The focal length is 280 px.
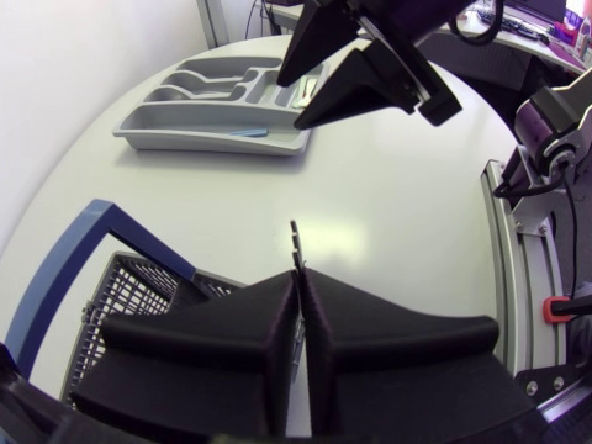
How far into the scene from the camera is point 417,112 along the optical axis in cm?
43.9

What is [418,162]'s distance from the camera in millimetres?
373

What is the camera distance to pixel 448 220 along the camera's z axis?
1.032 ft

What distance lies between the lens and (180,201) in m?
0.377

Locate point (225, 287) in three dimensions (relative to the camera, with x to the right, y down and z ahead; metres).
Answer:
(-0.048, 0.045, 0.183)

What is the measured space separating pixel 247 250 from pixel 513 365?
1.035ft

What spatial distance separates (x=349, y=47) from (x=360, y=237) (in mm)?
560

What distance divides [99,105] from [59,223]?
0.412 meters

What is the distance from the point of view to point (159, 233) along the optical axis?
349 mm

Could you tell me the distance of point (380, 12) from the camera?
118mm

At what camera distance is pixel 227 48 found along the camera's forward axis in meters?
0.703

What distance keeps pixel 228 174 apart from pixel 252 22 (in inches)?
45.75

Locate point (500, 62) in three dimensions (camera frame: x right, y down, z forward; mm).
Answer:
(1576, -1190, 1453)

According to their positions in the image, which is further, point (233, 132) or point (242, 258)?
point (233, 132)

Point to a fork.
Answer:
(294, 244)

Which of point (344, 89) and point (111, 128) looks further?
point (111, 128)

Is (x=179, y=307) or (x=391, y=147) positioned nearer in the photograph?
(x=179, y=307)

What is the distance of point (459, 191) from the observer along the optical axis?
0.336m
